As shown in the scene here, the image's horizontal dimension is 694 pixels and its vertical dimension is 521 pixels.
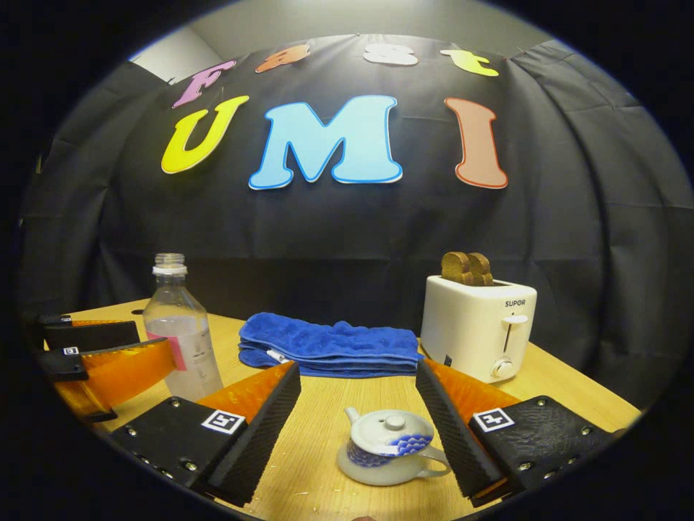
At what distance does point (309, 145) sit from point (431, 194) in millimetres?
306

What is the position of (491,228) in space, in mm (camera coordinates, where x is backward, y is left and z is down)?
(-463, -339, -88)

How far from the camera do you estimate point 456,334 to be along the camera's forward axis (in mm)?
273

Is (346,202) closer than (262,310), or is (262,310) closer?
(346,202)

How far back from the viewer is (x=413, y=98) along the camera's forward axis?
0.47 metres

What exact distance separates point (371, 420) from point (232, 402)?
0.323 feet

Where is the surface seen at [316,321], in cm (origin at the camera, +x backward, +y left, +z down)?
(-48.8, 6.8, 15.1)

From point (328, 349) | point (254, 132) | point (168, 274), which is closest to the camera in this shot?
point (168, 274)

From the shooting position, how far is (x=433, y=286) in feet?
1.28

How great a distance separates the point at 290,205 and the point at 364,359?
371mm

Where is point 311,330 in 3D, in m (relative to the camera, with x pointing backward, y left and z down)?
(-0.420, 0.068, 0.150)

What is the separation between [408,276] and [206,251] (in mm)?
490

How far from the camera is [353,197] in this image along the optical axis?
1.531ft

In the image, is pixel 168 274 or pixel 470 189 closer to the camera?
pixel 168 274

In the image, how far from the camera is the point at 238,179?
0.49 meters

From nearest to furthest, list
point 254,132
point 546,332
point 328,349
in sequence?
point 328,349
point 546,332
point 254,132

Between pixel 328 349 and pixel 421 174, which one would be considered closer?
pixel 328 349

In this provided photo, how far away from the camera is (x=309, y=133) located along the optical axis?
473mm

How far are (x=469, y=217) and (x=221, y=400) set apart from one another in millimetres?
547

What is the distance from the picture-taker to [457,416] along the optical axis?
7.0cm

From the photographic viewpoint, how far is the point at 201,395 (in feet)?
0.44

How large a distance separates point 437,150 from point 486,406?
1.830 ft

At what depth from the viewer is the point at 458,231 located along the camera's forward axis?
468 millimetres
